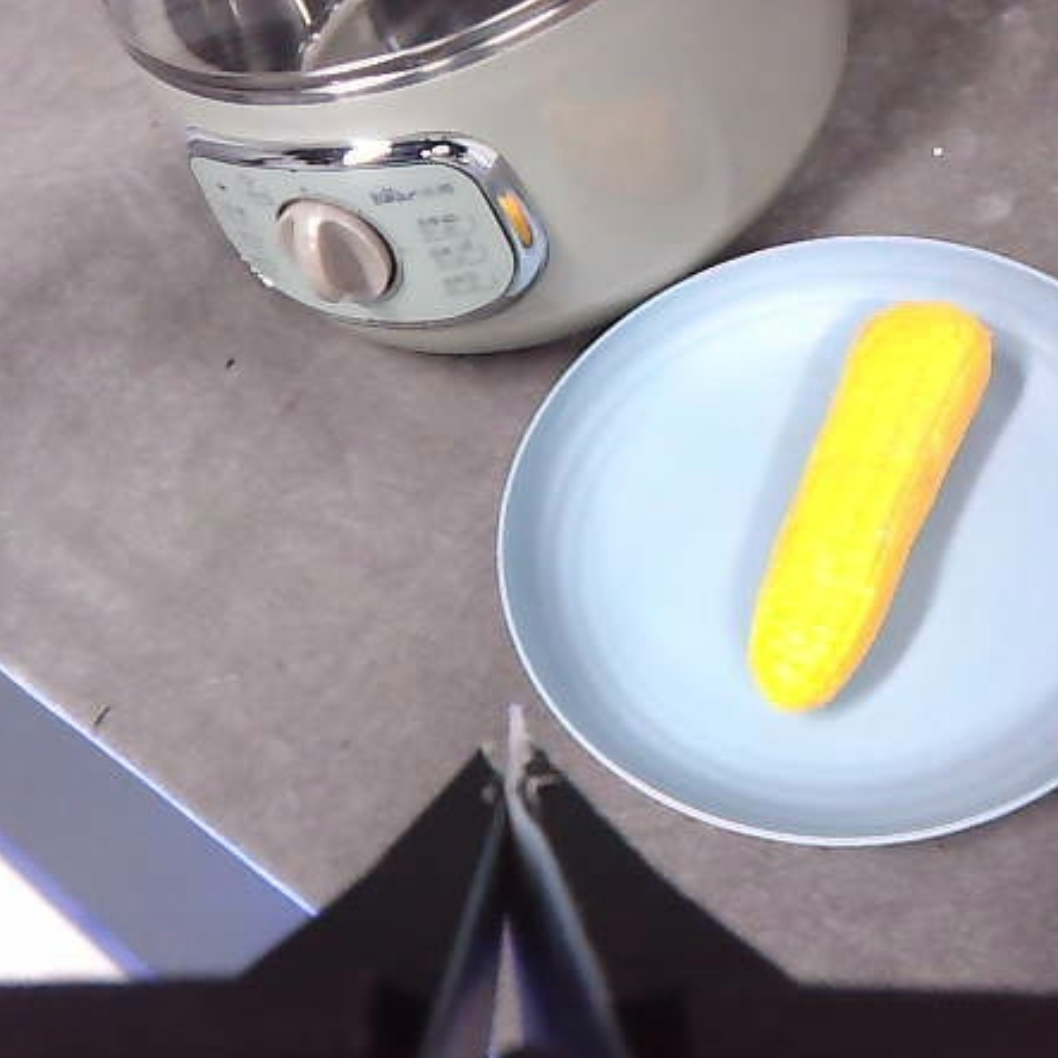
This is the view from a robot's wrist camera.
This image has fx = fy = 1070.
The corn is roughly 35 mm across.
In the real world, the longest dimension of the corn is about 130 mm.
